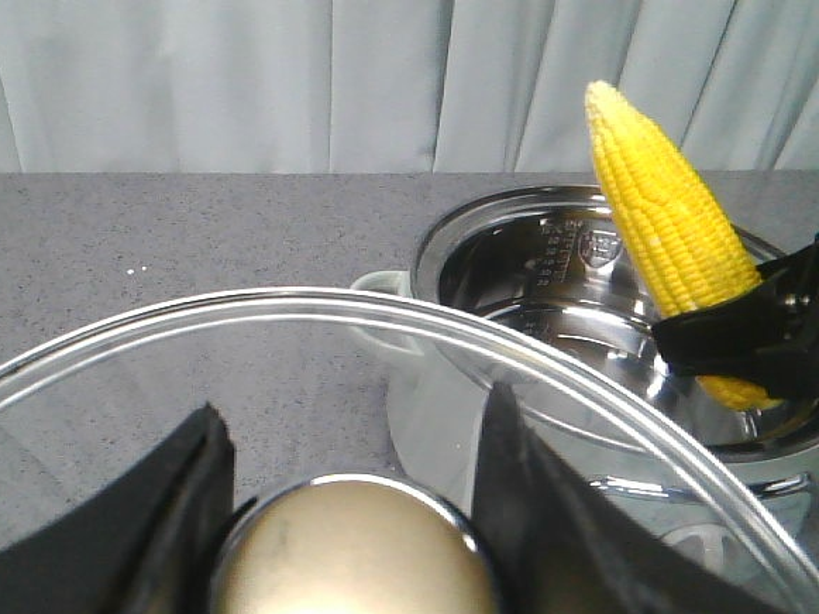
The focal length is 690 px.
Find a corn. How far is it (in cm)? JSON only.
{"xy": [688, 254], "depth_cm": 32.8}
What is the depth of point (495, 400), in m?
0.12
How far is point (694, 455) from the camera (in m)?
0.18
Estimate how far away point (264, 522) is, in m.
0.10
